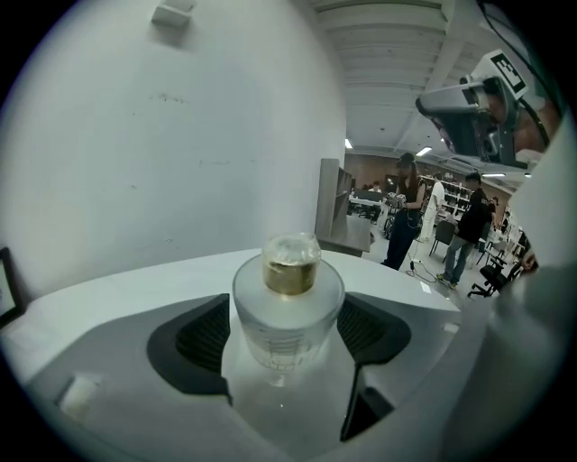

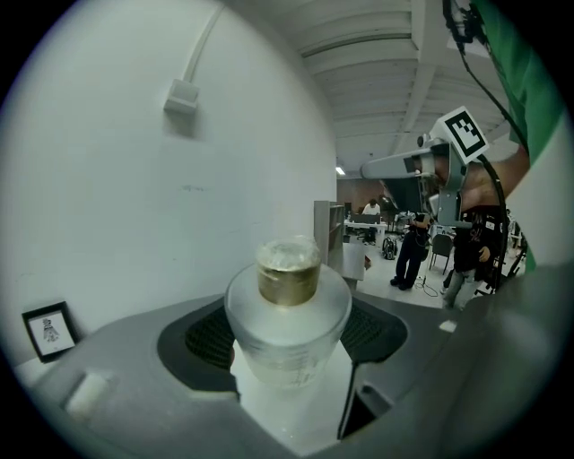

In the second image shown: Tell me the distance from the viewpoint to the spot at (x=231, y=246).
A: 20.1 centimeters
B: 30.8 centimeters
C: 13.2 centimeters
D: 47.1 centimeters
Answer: D
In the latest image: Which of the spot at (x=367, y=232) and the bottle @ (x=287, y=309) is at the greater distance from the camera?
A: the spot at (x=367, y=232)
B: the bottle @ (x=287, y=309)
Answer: A
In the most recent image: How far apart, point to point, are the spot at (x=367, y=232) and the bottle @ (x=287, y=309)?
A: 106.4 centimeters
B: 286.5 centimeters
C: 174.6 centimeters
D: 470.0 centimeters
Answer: D
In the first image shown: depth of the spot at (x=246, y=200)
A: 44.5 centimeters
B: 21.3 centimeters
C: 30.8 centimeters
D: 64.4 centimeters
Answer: A
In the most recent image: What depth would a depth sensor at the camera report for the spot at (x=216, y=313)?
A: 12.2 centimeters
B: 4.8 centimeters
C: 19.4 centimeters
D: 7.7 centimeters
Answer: D
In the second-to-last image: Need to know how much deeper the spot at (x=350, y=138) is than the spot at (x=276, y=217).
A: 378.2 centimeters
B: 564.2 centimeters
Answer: A
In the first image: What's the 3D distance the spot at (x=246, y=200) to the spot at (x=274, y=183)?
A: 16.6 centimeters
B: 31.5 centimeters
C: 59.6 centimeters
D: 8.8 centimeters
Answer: A
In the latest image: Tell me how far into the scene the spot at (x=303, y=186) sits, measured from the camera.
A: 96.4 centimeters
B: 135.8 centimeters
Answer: A
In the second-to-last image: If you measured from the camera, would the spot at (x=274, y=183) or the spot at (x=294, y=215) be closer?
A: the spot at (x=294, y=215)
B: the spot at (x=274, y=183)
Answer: B
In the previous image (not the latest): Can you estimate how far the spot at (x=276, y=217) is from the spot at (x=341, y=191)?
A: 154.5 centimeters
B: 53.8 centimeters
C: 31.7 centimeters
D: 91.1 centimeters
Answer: D
